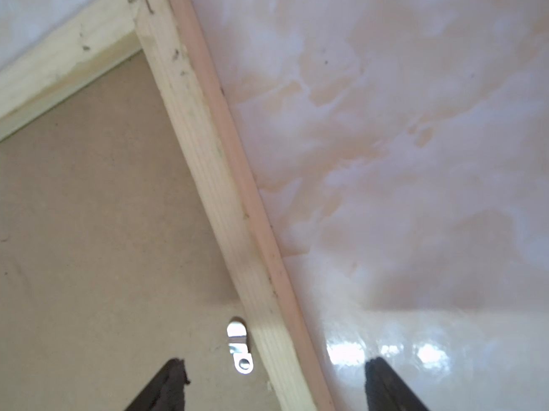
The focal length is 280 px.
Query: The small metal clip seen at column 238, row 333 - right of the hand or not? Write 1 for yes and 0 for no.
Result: 0
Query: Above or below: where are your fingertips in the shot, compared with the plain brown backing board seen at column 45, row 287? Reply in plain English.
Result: The fingertips appear below the plain brown backing board seen at column 45, row 287 in the shot.
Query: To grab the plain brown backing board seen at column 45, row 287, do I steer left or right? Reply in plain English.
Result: To center on the plain brown backing board, the arm must translate left.
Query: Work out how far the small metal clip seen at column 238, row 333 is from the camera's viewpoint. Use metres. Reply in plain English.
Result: The image puts the small metal clip seen at column 238, row 333 at a depth of 0.130m.
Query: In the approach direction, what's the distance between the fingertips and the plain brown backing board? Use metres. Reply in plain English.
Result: Depth-wise, along the approach, the plain brown backing board lies in front of the fingers by 0.061m.
